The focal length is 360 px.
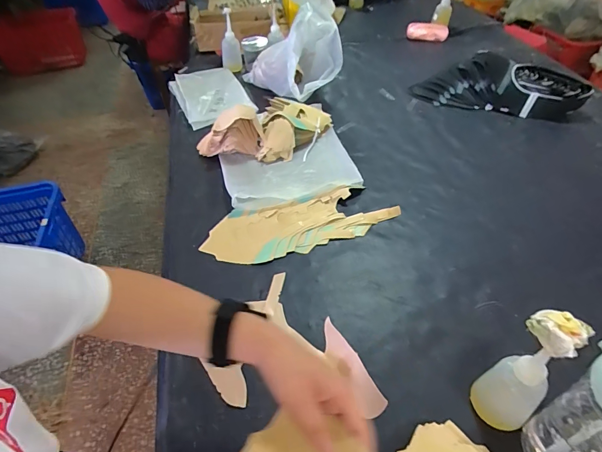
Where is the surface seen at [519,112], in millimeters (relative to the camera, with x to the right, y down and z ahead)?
(584, -302, 970)

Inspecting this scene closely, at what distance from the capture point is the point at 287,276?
25.44 inches

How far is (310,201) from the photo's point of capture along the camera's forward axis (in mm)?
767

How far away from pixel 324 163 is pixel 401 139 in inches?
8.27

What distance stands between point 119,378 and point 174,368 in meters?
0.979

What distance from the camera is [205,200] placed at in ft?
2.600

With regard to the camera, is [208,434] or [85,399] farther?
[85,399]

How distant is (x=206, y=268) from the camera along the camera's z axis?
67.2cm

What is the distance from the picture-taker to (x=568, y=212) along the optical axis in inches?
28.11

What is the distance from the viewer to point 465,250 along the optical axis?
67.7 centimetres

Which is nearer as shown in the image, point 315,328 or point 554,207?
point 315,328

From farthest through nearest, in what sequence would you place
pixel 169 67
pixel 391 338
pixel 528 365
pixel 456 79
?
pixel 169 67, pixel 456 79, pixel 391 338, pixel 528 365

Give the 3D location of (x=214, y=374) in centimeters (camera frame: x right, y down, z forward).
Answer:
(-12.3, 21.1, 51.6)

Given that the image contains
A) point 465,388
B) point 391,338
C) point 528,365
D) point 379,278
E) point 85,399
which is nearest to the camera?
point 528,365

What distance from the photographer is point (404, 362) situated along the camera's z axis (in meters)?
0.529

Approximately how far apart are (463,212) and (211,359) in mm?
584

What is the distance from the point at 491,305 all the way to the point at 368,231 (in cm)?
24.6

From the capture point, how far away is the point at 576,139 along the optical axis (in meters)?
0.910

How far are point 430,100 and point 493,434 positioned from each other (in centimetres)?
87.4

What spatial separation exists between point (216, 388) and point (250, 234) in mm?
299

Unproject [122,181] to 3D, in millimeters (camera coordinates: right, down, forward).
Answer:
(-1019, -254, 2076)

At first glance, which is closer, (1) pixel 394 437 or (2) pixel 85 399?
(1) pixel 394 437

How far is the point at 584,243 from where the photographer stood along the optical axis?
26.23 inches
